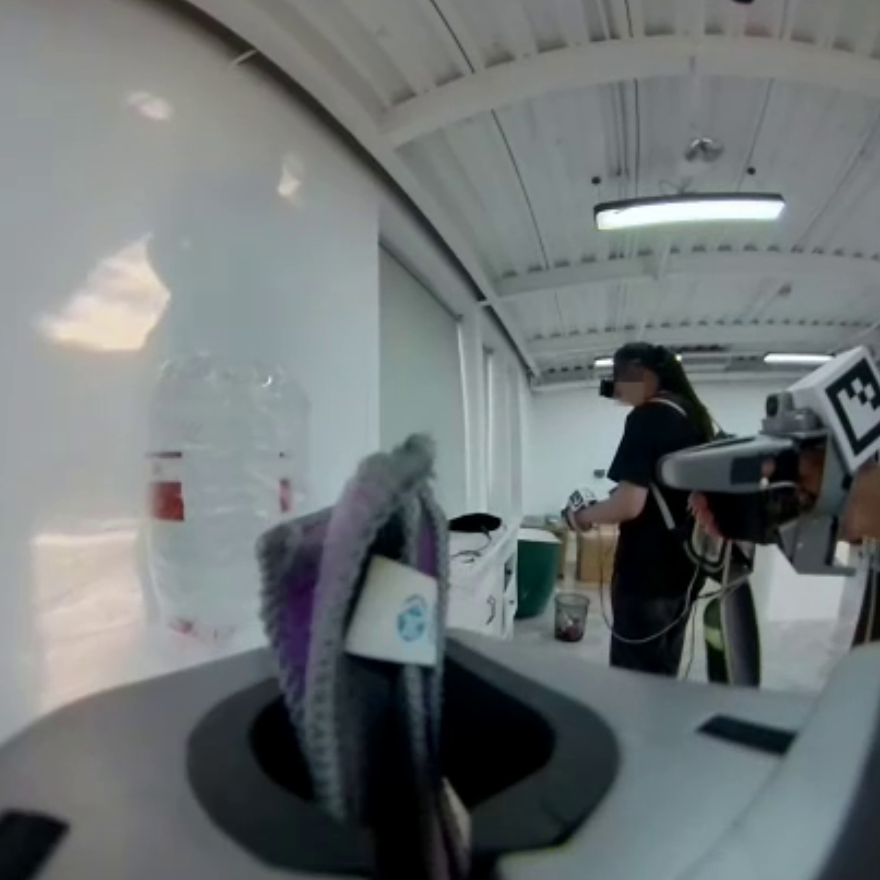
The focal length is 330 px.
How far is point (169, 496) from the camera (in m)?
0.408
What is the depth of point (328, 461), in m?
1.138
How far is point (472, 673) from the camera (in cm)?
7.2
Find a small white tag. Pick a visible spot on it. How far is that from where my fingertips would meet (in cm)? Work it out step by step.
Where the fingertips would meet: pixel (423, 619), depth ≈ 11.0 cm
Small white tag: pixel (402, 614), depth ≈ 7.1 cm
Forward = object depth - fingertip depth = 7.1 - 11.0 = -3.9 cm
Right of the fingertips ≈ -0.8 cm
Down from the fingertips ≈ -2.0 cm
Total distance = √(forward² + right² + down²) = √((-3.9)² + (-0.8)² + (-2.0)²) = 4.5 cm
